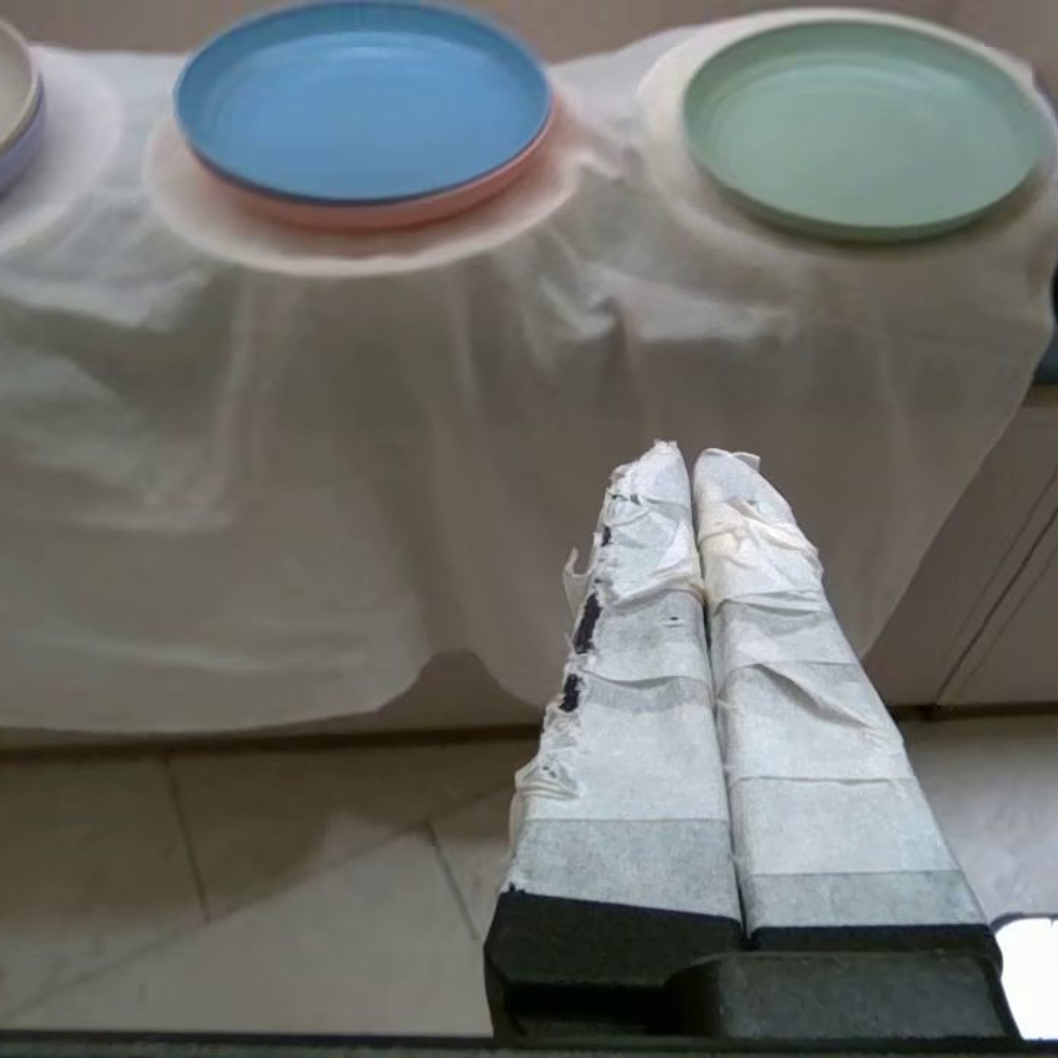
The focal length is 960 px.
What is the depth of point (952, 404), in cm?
52.1
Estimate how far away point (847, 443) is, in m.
0.526
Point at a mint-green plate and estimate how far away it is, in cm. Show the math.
Pixel: (864, 124)
Endpoints: (684, 112), (1053, 153)
Span in the image = sqrt((1053 - 684)^2 + (153 - 112)^2) = 371 px
Actual span: about 20.6 cm
Distance = focal length * actual span / span in the image = 960 * 20.6 / 371 = 53.3 cm
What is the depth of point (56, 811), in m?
0.779
